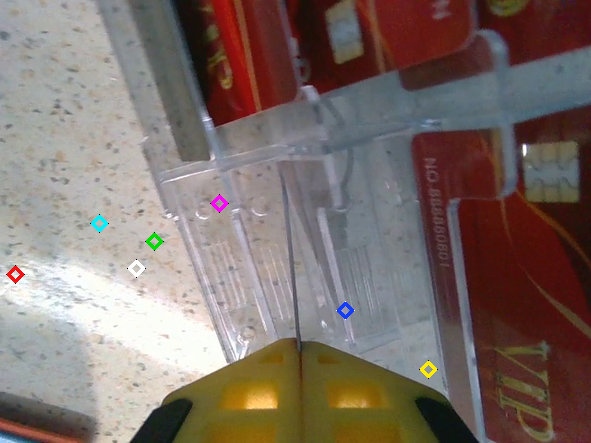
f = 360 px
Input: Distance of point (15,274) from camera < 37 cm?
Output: yes
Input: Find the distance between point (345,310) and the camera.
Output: 16.6 cm
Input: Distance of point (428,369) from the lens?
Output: 17.4 cm
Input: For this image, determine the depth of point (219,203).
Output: 15.1 cm
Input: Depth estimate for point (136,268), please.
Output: 15.6 cm
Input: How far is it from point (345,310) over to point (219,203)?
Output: 7.5 cm
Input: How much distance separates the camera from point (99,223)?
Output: 14.9 cm
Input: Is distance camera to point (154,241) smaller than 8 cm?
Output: no
